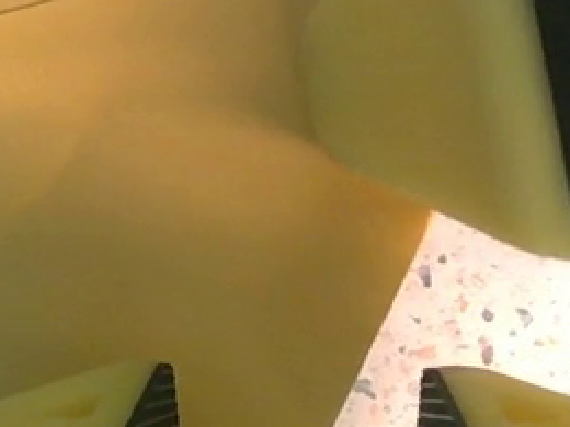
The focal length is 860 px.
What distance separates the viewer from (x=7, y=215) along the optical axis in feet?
0.344

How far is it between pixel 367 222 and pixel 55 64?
50mm

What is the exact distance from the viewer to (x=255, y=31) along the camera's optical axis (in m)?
0.121

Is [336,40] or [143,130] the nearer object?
[336,40]

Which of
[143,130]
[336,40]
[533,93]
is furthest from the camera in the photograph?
[143,130]

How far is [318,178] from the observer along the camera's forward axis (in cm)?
12.4

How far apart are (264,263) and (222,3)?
0.121 feet

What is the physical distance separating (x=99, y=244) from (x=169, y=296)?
0.012m

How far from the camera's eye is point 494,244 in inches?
5.53

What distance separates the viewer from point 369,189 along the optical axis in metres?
0.128

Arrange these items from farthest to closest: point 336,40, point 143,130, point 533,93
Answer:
point 143,130 > point 336,40 > point 533,93

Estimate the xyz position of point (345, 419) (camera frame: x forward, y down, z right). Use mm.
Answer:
(125, 29, 8)

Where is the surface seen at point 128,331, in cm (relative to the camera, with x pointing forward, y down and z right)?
(11.1, 1.5, -2.0)

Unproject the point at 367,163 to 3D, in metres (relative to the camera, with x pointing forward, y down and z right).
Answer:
(0.091, -0.006, 0.009)

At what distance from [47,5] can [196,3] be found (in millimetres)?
21

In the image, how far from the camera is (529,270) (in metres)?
0.144

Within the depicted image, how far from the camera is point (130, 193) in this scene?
11.2 cm

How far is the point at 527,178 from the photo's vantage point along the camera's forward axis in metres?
0.061

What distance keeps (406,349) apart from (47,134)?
6.1cm

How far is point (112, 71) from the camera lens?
0.111 metres

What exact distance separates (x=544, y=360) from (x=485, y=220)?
0.085 meters
